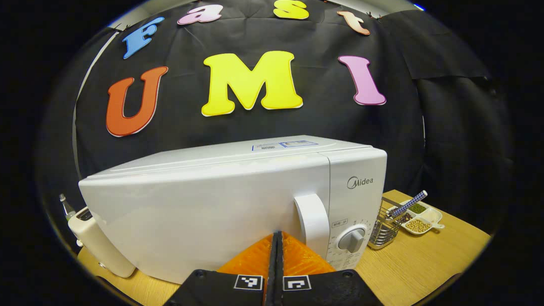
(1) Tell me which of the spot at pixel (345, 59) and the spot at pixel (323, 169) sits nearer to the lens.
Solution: The spot at pixel (323, 169)
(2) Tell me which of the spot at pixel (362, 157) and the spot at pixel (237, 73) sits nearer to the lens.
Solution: The spot at pixel (362, 157)
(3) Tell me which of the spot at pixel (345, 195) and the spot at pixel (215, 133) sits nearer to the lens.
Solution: The spot at pixel (345, 195)
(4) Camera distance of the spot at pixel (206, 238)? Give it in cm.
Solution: 11.6 cm
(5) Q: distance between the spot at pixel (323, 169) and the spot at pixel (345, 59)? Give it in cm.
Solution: 63.8 cm
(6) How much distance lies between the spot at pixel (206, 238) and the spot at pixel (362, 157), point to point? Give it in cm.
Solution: 16.4 cm
